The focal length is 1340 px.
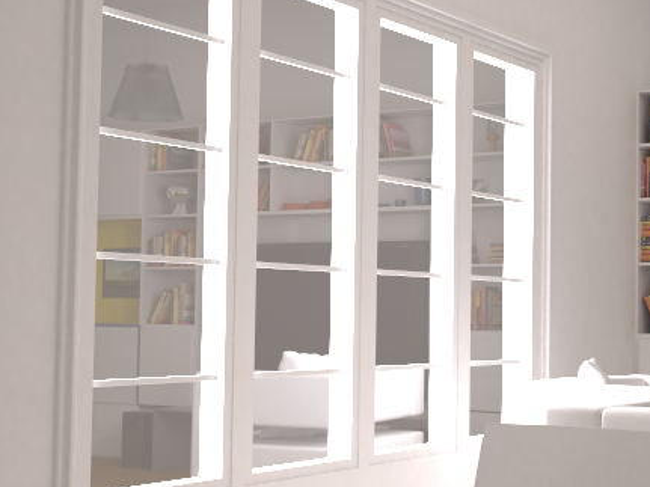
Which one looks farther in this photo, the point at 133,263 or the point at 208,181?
the point at 208,181

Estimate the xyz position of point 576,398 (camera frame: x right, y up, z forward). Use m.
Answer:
(1.03, -0.64, 5.41)

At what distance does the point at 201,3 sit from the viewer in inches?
189

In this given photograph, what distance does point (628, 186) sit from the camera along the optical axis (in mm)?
7797

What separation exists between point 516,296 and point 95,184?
297cm

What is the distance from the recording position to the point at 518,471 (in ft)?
7.74

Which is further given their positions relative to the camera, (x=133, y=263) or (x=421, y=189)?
(x=421, y=189)

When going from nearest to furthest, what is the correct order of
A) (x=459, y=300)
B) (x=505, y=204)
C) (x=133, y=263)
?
(x=133, y=263) < (x=459, y=300) < (x=505, y=204)

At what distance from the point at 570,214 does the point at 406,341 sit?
1.70 m

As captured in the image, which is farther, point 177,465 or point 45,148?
point 177,465

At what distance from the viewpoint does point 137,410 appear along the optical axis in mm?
4522

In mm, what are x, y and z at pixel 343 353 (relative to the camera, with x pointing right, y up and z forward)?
(76, -450, 5481)

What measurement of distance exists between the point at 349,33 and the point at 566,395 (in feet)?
5.73

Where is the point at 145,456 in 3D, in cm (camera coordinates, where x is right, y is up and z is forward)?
(-59, -71, 455)

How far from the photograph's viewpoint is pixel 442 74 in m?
6.16

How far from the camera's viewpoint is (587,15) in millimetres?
7362

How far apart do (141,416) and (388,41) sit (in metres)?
2.12

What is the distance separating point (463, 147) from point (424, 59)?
46 centimetres

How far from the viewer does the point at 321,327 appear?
537 cm

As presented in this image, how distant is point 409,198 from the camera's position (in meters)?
5.91

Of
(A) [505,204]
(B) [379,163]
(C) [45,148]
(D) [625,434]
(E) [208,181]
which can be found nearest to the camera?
(D) [625,434]

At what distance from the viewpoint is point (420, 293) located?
5973 mm

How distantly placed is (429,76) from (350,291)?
46.4 inches
